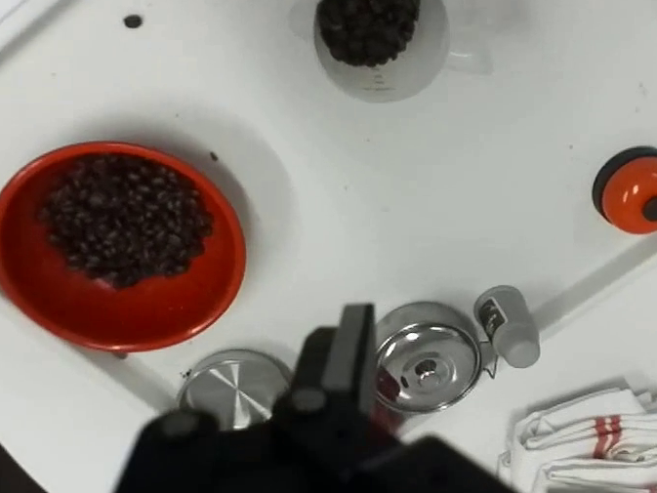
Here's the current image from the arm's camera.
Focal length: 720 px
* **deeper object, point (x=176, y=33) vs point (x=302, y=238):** point (x=302, y=238)
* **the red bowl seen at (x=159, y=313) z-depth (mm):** 607
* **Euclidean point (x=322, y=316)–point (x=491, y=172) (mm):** 192
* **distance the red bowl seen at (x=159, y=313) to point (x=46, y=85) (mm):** 193
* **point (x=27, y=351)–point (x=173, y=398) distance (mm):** 124
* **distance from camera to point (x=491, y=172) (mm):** 557
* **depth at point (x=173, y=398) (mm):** 671
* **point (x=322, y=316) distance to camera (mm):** 625
